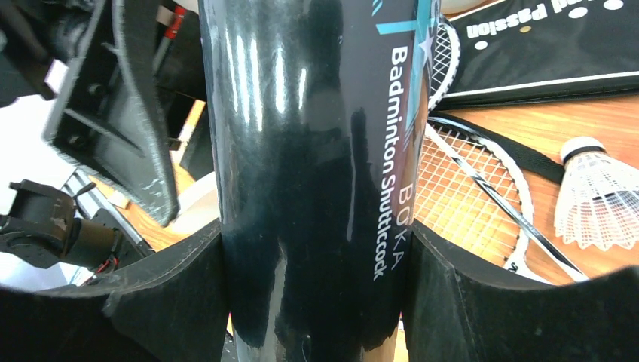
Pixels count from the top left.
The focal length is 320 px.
For the shortest reach from an image edge to the shuttlecock, should the arm enter from the right or left edge?
Options: left | right
=> right
If this photo were mirrored by mistake, on which side of the tube would the shuttlecock appear, right or left?
Options: left | right
=> left
If depth keying removed only the more distant of the tube and the shuttlecock, would the shuttlecock disappear from the picture?
Options: yes | no
=> yes
In a depth visualization where nearer surfaces are drawn brighter, which would appear brighter, the shuttlecock or the tube?
Options: the shuttlecock | the tube
=> the tube
